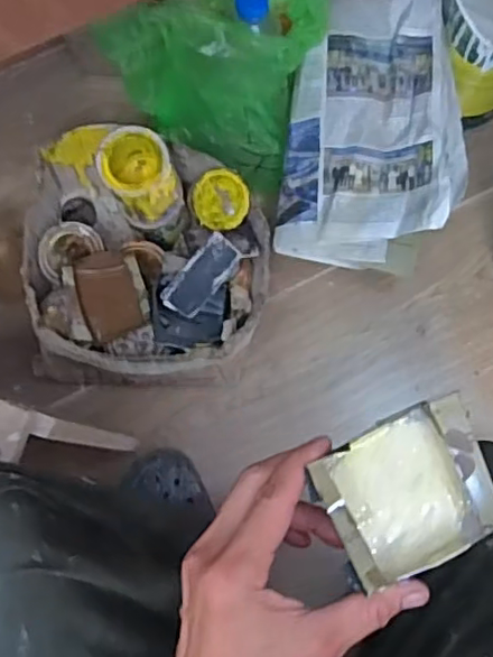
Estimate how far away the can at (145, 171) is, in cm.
71.8
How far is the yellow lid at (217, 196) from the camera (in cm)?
73.6
